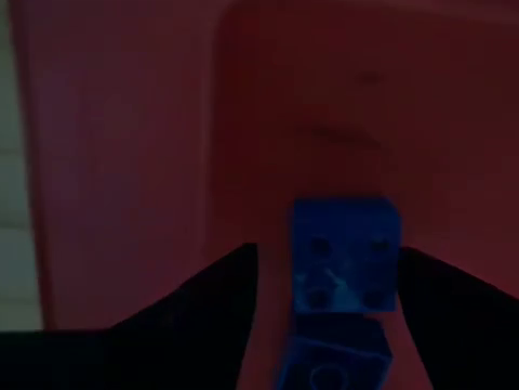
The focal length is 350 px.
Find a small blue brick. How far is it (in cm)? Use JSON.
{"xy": [345, 229], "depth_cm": 10.4}
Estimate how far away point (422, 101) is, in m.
0.111
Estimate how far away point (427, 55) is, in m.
0.107
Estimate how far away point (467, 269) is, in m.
0.127
